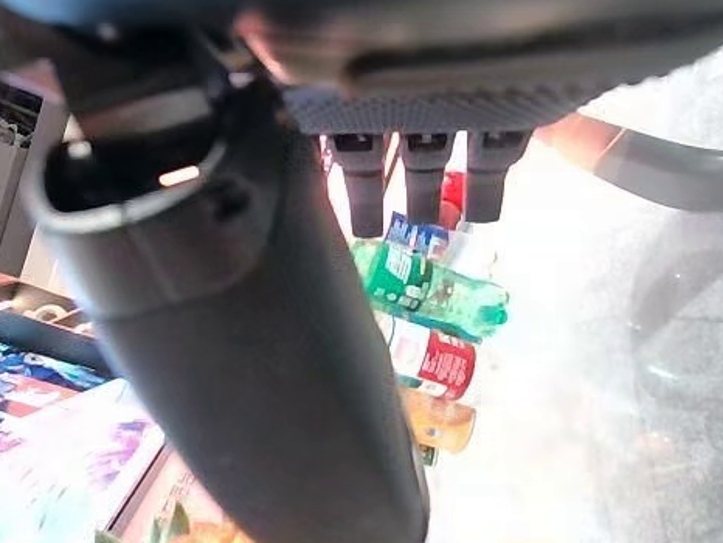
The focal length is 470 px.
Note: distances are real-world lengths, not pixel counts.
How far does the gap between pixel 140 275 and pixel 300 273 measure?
1.9 centimetres

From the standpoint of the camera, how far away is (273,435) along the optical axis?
7.2 cm

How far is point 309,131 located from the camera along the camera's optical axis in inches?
2.62

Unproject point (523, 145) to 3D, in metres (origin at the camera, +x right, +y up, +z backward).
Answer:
(0.043, 0.033, -0.120)

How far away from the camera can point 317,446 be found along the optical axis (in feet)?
0.251

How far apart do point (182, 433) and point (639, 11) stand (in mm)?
78

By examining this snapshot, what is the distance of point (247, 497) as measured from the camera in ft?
0.257

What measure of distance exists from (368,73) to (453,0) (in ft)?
0.038

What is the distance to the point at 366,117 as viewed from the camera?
6.4 cm

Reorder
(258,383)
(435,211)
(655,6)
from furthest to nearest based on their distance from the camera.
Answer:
1. (435,211)
2. (258,383)
3. (655,6)

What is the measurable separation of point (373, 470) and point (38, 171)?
2.70 inches

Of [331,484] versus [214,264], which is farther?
[331,484]

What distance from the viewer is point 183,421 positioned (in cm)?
6.7

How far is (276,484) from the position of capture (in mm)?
78

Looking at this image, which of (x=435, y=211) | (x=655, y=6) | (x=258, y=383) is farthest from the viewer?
(x=435, y=211)

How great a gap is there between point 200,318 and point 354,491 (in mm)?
47

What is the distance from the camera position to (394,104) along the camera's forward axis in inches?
2.44

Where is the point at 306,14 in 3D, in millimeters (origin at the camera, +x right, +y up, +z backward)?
(-6, 26, -46)

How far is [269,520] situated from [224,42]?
0.075 m

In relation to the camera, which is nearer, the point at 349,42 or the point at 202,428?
the point at 349,42

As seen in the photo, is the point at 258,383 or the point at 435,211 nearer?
the point at 258,383

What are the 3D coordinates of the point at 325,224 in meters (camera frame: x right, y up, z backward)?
(-0.005, 0.007, -0.066)

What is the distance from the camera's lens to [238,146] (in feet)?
0.175
